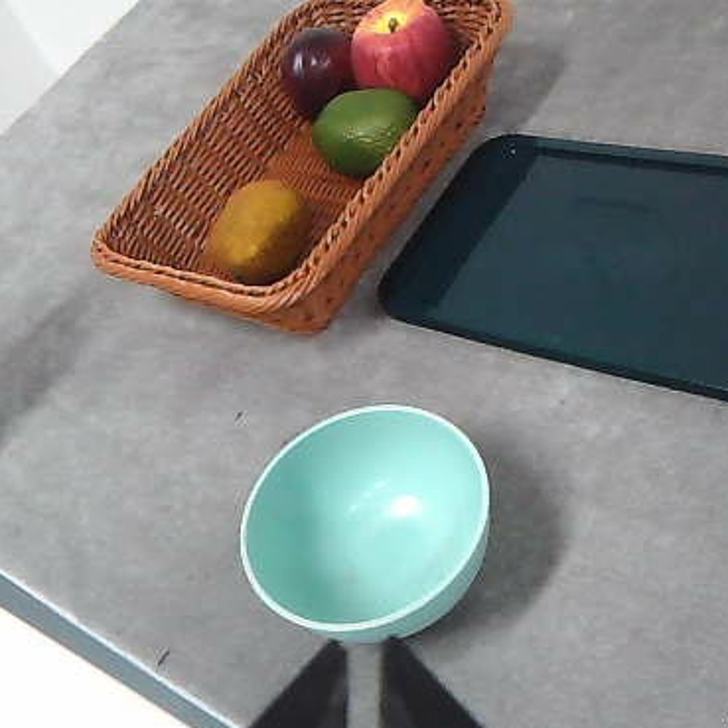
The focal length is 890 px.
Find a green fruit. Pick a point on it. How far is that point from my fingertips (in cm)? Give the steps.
Where the fingertips would meet: pixel (366, 669), depth ≈ 12.3 cm
Green fruit: pixel (364, 123), depth ≈ 57.5 cm
Ahead = object depth - fingertip depth = 57.5 - 12.3 = 45.2 cm
Right of the fingertips ≈ 0.2 cm
Down from the fingertips ≈ -24.4 cm
Total distance = √(ahead² + right² + down²) = √(45.2² + 0.2² + (-24.4)²) = 51.4 cm
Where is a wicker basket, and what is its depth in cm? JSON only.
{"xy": [249, 137], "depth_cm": 65.7}
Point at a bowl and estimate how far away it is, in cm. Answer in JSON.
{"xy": [364, 537], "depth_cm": 46.4}
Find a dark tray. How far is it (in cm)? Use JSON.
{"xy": [713, 275], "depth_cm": 48.0}
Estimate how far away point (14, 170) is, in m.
0.823
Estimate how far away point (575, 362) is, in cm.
48.0
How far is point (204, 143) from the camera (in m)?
0.635
